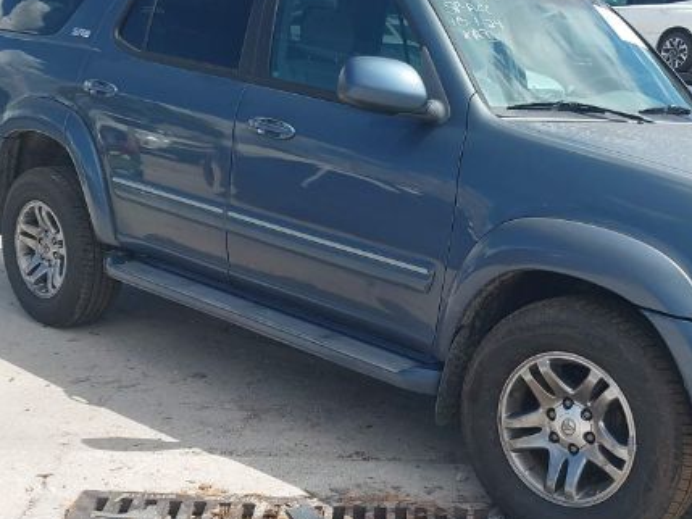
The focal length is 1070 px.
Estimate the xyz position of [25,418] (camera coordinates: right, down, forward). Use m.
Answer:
(-1.28, 0.64, 4.47)

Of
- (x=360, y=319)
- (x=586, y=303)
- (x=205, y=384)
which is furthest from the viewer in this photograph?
(x=205, y=384)

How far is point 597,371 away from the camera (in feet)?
10.7

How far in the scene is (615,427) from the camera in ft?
10.8

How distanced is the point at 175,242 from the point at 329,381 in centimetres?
94

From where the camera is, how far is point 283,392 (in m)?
4.80

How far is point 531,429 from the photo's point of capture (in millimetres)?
3499

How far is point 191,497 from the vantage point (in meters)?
3.75

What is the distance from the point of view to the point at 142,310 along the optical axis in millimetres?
5984

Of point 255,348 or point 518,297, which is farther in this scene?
point 255,348

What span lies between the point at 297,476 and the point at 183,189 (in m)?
1.40

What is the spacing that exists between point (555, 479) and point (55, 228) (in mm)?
3035

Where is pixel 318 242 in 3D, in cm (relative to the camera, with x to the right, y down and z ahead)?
(-10, -6, 409)

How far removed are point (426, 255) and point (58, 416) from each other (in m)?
1.74

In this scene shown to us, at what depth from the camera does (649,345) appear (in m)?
3.15

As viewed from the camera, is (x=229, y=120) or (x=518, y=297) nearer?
(x=518, y=297)

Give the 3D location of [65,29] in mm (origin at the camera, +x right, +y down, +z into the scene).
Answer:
(-1367, -1127, 5412)

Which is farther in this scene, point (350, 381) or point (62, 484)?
point (350, 381)

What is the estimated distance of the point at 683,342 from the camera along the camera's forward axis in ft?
9.99

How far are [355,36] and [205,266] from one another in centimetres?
121

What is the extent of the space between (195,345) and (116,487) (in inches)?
64.6

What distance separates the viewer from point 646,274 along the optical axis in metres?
3.10

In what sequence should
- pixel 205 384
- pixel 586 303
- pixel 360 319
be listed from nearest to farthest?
pixel 586 303 → pixel 360 319 → pixel 205 384
